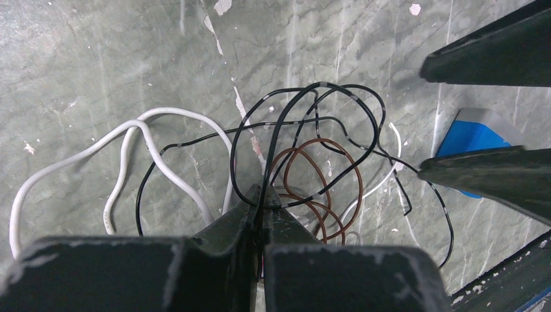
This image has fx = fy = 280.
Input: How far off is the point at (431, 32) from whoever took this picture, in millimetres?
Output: About 169 mm from the camera.
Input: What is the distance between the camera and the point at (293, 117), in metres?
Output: Roughly 0.153 m.
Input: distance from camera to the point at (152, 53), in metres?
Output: Roughly 0.125 m.
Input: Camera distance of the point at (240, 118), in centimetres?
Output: 14.4 cm, roughly.
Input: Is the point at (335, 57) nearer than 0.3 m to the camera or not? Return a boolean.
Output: true
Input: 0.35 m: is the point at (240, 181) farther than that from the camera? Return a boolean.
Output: false
